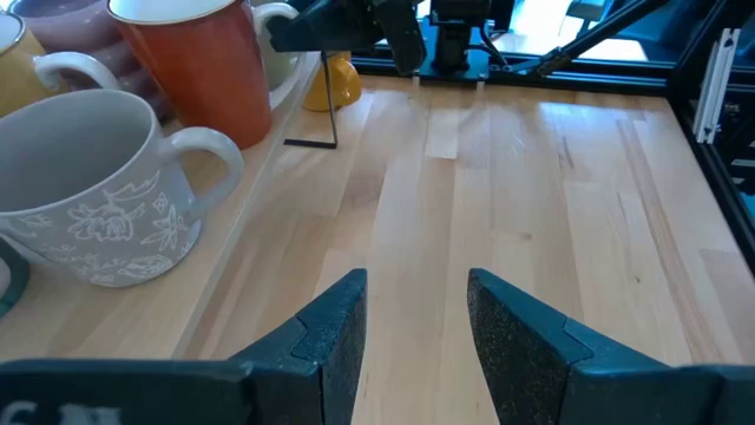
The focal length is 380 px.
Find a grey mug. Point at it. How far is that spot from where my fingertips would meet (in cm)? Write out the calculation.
Where the fingertips would meet: at (415, 283), depth ≈ 11.0 cm
Grey mug: at (96, 188), depth ≈ 19.4 cm
Ahead = object depth - fingertip depth = 19.4 - 11.0 = 8.4 cm
Right of the fingertips ≈ -15.6 cm
Down from the fingertips ≈ -3.4 cm
Total distance = √(ahead² + right² + down²) = √(8.4² + (-15.6)² + (-3.4)²) = 18.0 cm
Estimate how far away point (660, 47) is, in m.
0.68
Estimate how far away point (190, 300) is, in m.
0.25
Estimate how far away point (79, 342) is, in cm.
23.9
